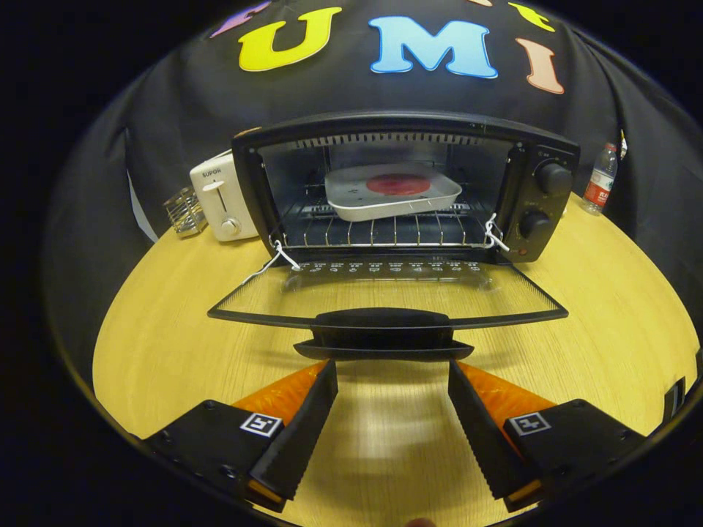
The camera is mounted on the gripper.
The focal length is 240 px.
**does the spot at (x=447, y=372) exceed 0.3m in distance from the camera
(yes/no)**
No

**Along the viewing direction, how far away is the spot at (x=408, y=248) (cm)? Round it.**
Its depth is about 24cm.

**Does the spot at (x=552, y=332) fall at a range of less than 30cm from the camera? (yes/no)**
Yes

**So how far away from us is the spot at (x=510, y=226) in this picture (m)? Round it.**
Somewhere near 0.19m.

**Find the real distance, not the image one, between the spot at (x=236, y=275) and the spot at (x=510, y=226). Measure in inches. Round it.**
The distance is about 13in.

